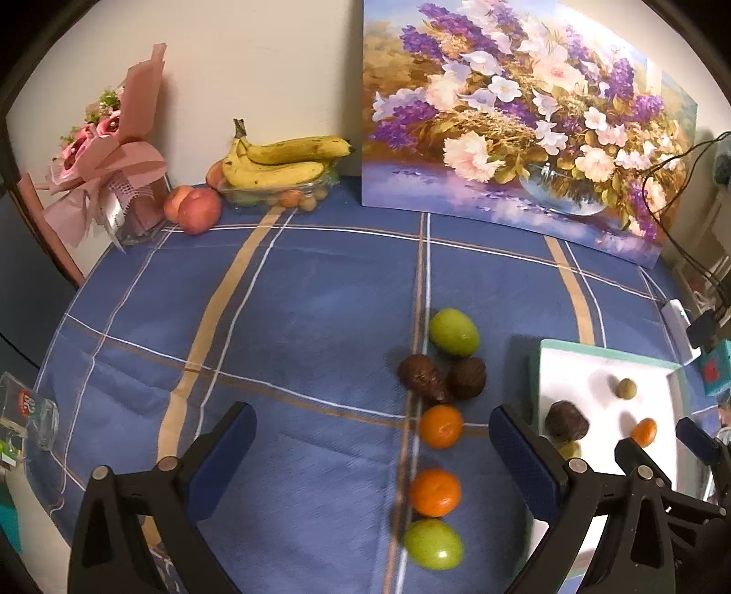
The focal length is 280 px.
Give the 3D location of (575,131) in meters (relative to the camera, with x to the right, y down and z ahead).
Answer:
(0.284, -0.259, 0.238)

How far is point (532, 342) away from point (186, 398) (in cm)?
35.8

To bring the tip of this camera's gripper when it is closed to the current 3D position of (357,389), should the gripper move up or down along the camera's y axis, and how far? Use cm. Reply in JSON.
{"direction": "down", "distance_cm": 2.5}

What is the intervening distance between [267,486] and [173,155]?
61.8 cm

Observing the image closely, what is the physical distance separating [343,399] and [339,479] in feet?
0.226

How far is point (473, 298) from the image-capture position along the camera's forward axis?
290 millimetres

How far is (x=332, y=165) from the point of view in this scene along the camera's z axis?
363 millimetres

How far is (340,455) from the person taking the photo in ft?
0.680

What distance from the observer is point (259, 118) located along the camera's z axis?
1.155ft

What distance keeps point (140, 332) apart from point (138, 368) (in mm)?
54

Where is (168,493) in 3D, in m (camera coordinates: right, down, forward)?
(-0.053, 0.045, 0.049)

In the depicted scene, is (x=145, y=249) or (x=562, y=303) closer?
(x=562, y=303)

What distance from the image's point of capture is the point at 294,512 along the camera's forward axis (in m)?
0.179

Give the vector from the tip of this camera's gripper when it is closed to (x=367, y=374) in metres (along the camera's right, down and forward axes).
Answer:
(-0.002, 0.013, 0.116)

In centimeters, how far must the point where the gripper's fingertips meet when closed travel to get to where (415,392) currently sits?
10.5

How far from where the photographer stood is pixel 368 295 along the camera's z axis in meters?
0.294

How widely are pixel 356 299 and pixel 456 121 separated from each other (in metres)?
0.264

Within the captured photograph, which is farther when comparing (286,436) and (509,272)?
(509,272)

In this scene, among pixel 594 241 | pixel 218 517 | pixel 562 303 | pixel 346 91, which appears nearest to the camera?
pixel 218 517

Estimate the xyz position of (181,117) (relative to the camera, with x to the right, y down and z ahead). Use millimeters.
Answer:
(-360, -388, 337)

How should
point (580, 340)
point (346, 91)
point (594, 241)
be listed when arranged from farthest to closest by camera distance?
point (594, 241) > point (346, 91) > point (580, 340)

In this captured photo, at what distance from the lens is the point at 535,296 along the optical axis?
29.0 cm

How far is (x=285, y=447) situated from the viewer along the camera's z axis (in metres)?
0.209

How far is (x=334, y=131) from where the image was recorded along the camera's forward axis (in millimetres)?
373

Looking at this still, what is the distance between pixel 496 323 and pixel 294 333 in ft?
0.678

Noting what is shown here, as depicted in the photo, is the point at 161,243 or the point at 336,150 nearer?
the point at 336,150

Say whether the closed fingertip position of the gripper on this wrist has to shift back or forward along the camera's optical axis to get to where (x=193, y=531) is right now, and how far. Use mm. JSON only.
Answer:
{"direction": "back", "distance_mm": 91}
